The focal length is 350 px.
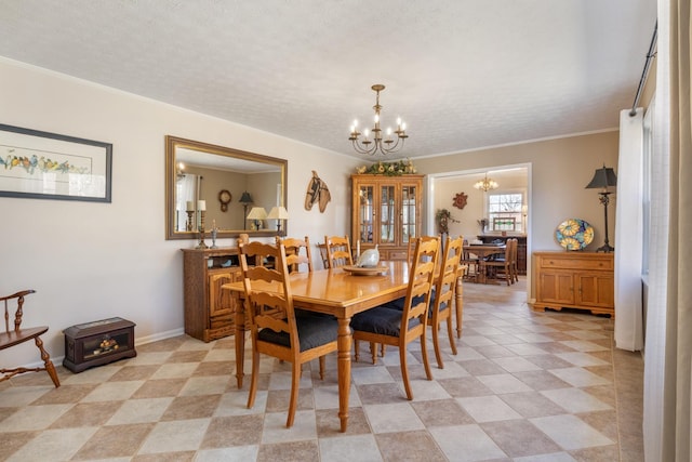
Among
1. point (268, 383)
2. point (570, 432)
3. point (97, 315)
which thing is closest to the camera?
point (570, 432)

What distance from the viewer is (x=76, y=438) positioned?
184 cm

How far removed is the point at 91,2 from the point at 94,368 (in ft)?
8.37

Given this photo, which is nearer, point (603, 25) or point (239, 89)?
point (603, 25)

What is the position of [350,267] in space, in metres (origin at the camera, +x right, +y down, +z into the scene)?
(0.04, 0.30, 2.83)

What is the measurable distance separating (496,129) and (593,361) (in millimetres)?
2804

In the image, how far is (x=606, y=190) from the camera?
4.50 meters

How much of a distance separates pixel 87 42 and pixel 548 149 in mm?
5226

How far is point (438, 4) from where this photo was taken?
193 cm

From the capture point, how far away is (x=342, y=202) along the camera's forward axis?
582cm

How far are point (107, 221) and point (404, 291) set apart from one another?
2.67 m

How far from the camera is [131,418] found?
6.69 feet

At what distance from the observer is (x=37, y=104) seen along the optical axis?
8.87 feet

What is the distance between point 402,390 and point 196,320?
7.22 feet

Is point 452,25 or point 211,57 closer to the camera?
point 452,25

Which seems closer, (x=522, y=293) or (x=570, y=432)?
(x=570, y=432)

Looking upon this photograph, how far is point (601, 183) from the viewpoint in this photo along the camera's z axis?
4180mm

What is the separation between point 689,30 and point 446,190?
896cm

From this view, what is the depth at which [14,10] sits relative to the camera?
6.60 ft

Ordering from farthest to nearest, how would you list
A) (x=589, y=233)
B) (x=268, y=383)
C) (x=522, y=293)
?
1. (x=522, y=293)
2. (x=589, y=233)
3. (x=268, y=383)

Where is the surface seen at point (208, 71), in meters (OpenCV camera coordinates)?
(-1.10, -1.27, 2.77)

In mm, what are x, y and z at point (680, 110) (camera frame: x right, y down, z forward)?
(871, -312, 903)

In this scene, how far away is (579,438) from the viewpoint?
1828mm
